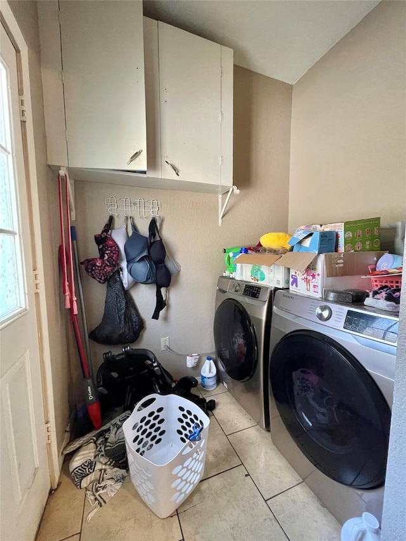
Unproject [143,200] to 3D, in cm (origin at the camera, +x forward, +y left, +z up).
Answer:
(150, 43, 51)

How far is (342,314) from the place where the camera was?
74cm

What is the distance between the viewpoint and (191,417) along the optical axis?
3.67ft

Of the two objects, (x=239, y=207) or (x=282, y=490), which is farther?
(x=239, y=207)

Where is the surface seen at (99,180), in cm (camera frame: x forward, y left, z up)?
(135, 67, 58)

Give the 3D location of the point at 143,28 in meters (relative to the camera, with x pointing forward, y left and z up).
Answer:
(1.18, 0.34, 1.37)

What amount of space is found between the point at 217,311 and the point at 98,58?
162 centimetres

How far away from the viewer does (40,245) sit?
909 millimetres

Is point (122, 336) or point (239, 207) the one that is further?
point (239, 207)

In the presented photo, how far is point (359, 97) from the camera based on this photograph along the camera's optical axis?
1.34 metres

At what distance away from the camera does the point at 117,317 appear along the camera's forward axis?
143 centimetres

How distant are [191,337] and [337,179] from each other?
1.64 m

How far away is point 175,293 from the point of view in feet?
5.40

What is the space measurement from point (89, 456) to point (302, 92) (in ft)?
9.54

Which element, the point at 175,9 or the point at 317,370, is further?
the point at 175,9

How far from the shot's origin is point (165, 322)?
1636 mm

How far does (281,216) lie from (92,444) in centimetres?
214

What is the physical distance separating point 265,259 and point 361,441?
78cm

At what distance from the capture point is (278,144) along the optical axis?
187cm

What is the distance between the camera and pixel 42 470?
0.90m

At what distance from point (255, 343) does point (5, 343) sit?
1.07 m

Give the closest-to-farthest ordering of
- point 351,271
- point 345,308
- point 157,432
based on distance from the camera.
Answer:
point 345,308 < point 351,271 < point 157,432

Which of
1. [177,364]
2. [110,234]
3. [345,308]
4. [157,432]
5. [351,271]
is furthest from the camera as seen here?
[177,364]
